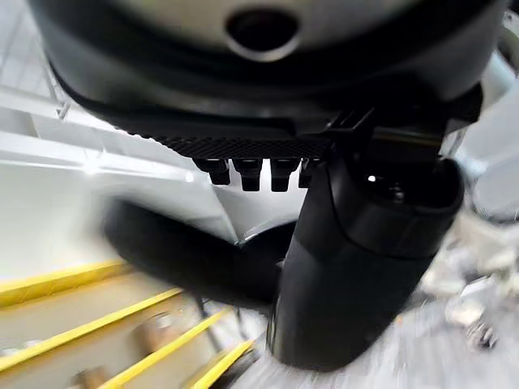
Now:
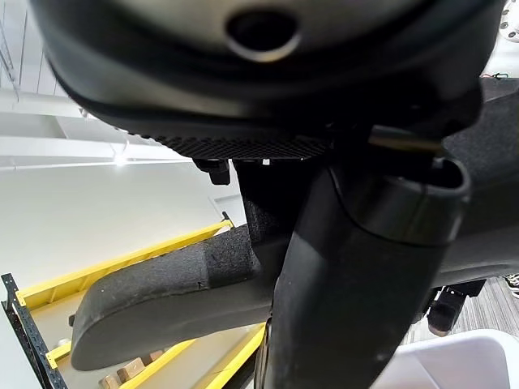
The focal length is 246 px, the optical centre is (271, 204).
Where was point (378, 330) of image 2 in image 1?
on the gripper
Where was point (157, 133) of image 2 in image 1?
on the gripper
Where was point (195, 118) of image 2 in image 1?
on the gripper
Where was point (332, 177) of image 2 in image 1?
on the gripper
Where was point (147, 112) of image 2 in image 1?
on the gripper
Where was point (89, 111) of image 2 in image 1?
on the gripper
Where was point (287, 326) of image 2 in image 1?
on the gripper
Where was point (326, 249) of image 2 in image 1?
on the gripper
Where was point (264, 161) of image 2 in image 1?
on the gripper
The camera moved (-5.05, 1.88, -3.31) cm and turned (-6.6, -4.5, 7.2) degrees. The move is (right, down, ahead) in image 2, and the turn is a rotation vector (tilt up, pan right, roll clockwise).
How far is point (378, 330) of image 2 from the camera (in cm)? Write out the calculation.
Match in image 1: it moves with the camera, so can't triangulate
Depth by eye ≈ 7.3 cm
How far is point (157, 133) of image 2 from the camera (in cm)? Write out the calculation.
Match in image 1: it moves with the camera, so can't triangulate
Depth by eye ≈ 6.8 cm
